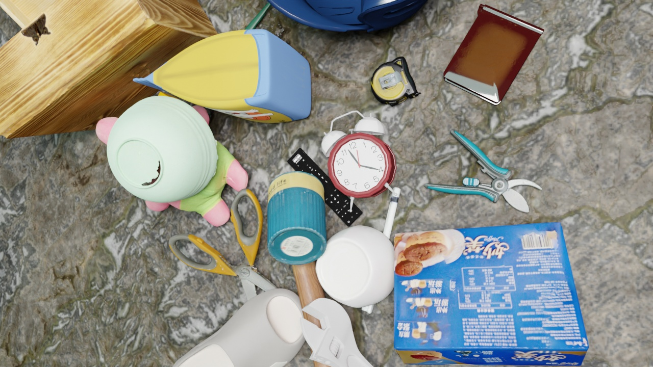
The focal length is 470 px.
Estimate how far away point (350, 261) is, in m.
0.62
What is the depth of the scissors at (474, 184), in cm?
63.5
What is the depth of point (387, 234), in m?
0.67
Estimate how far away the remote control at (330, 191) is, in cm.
70.5
